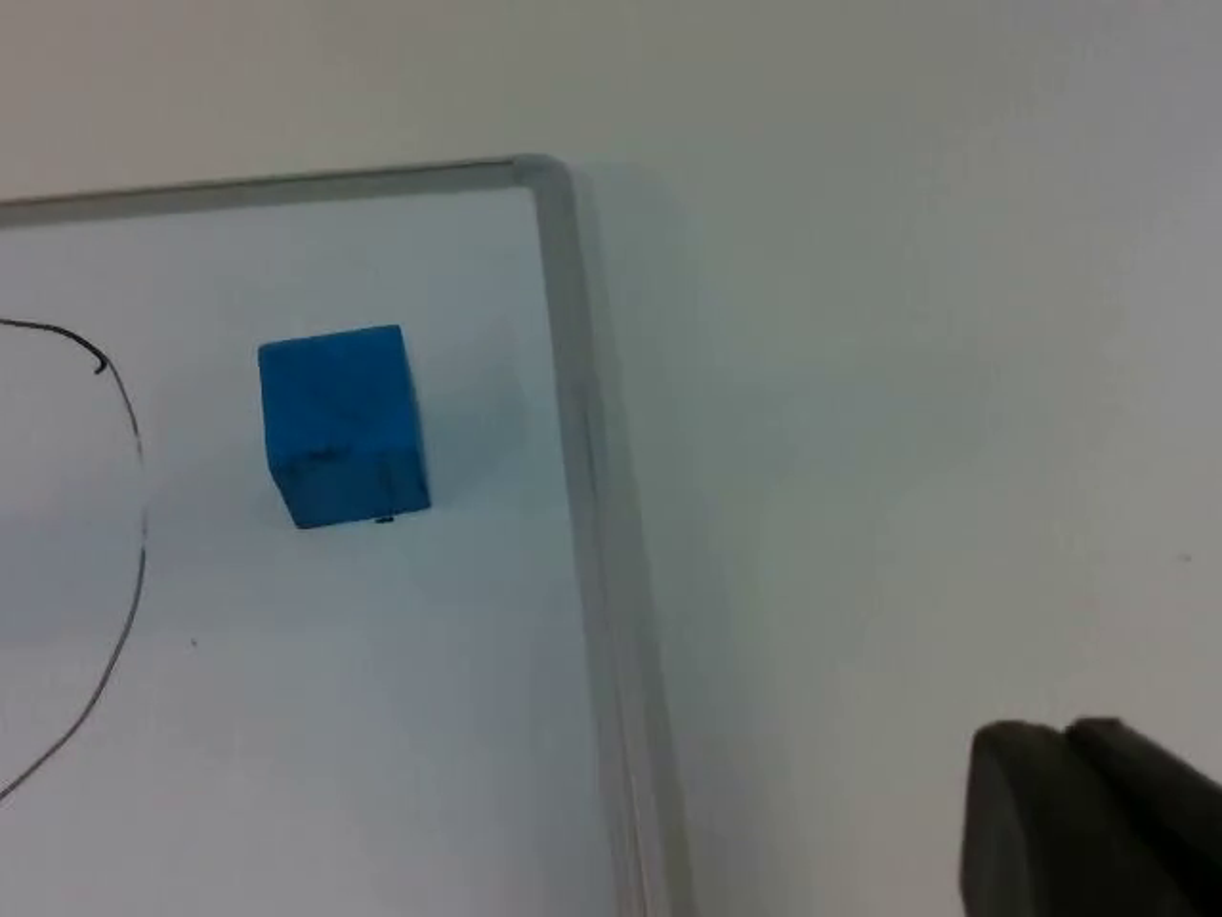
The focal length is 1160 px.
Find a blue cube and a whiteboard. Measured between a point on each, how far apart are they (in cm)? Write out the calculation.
Blue cube: at (340, 419), depth: about 39.1 cm
Whiteboard: at (346, 721), depth: about 39.9 cm
Difference in the image plane: about 10.3 cm
Depth difference = 39.9 - 39.1 = 0.8 cm
Straight-line distance = sqrt(difference in the image plane^2 + depth difference^2) = sqrt(10.3^2 + 0.8^2) = 10.3 cm
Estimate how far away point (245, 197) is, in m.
0.502
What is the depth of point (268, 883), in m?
0.375
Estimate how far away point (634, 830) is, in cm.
38.3
